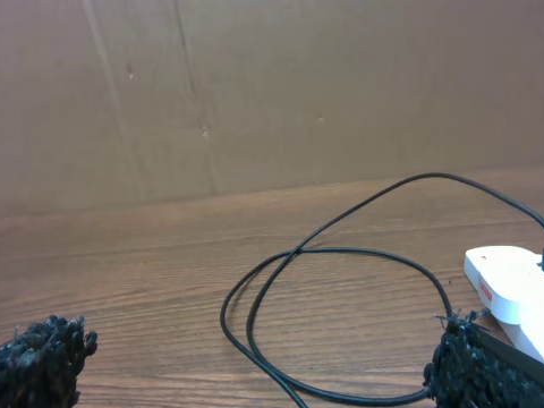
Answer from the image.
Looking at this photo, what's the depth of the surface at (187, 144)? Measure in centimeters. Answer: 62.5 cm or so.
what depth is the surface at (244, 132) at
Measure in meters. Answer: About 0.607 m from the camera.
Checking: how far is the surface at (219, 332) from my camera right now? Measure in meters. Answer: I'd estimate 0.354 m.
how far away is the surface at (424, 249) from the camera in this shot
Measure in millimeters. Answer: It's 425 mm away.
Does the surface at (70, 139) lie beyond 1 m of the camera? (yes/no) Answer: no
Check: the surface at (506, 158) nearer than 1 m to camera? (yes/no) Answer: yes
